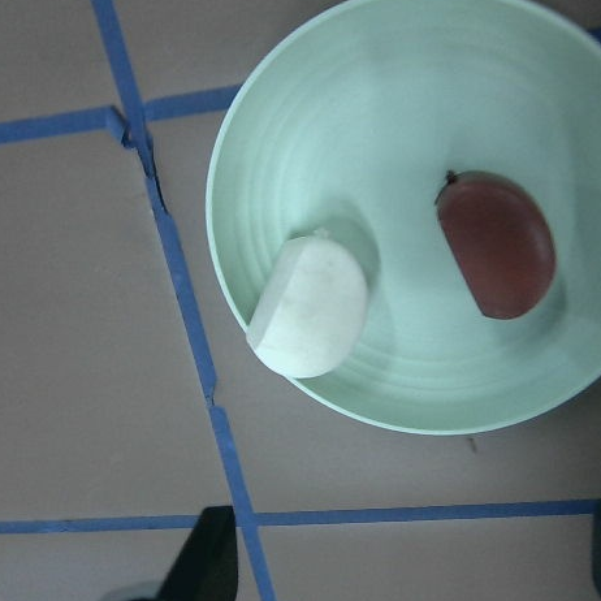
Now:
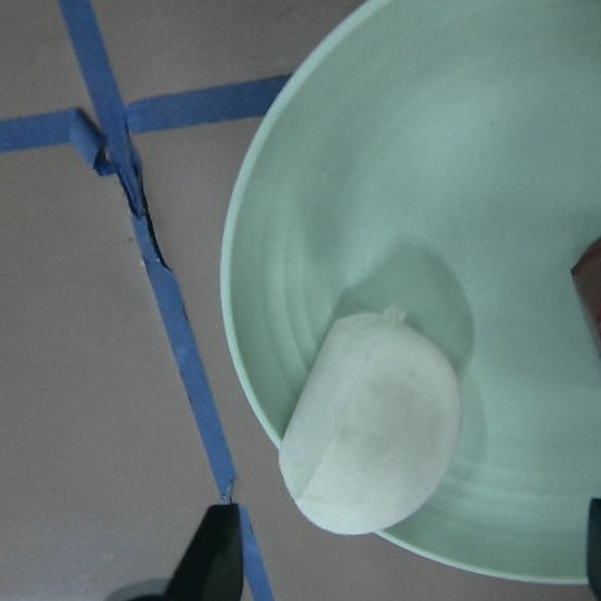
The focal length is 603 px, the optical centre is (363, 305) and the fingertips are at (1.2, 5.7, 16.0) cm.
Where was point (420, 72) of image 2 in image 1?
[331, 78]
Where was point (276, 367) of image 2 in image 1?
[244, 278]
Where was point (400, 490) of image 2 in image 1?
[325, 345]
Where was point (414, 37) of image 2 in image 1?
[324, 55]
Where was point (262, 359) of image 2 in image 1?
[234, 270]
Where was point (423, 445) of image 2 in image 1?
[339, 313]
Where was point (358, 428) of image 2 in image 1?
[295, 298]
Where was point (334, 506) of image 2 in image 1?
[281, 353]
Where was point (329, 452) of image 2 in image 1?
[277, 313]
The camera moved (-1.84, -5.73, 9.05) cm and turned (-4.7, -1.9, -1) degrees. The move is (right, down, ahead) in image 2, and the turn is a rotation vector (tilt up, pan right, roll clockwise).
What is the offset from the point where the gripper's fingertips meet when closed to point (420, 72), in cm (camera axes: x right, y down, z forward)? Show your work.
In image 1: (331, 78)
Lens distortion: small
Corrected for the turn = (331, 78) rotated by (4.7, 1.9, 1) degrees = (355, 20)
Parallax in x = 355 − 420 = -65 px
Pixels from centre = 355 − 363 = -8 px
Depth = (focal length × move right − pixels from centre × move ahead) ÷ parallax = (603 × (-1.84) − (-8) × 9.05) ÷ (-65) = (-1109.52 − (-72.4)) ÷ (-65) = -1037.12 ÷ (-65) = 16.0 cm
Right of the camera = (x − centre x) × depth ÷ focal length = (420 − 363) × 16.0 ÷ 603 = 1.5 cm
Down from the camera = (y − centre y) × depth ÷ focal length = (72 − 305) × 16.0 ÷ 603 = -6.2 cm
Offset = (right, down, depth) − fingertips = (1.5, -6.2, 16.0) − (1.2, 5.7, 16.0) = (0.3, -11.9, 0.0) cm
If I closed now, would that point be between the fingertips? no
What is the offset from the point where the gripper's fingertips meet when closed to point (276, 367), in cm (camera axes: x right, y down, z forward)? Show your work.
In image 1: (244, 278)
Lens distortion: small
Corrected for the turn = (244, 278) rotated by (4.7, 1.9, 1) degrees = (265, 227)
Parallax in y = 227 − 367 = -140 px
Pixels from centre = 227 − 305 = -78 px
Depth = (focal length × move down − pixels from centre × move ahead) ÷ parallax = (603 × (-5.73) − (-78) × 9.05) ÷ (-140) = (-3455.19 − (-705.9)) ÷ (-140) = -2749.29 ÷ (-140) = 19.6 cm
Right of the camera = (x − centre x) × depth ÷ focal length = (276 − 363) × 19.6 ÷ 603 = -2.8 cm
Down from the camera = (y − centre y) × depth ÷ focal length = (367 − 305) × 19.6 ÷ 603 = 2.0 cm
Offset = (right, down, depth) − fingertips = (-2.8, 2.0, 19.6) − (1.2, 5.7, 16.0) = (-4.0, -3.7, 3.6) cm
If I closed now, would that point be between the fingertips? no
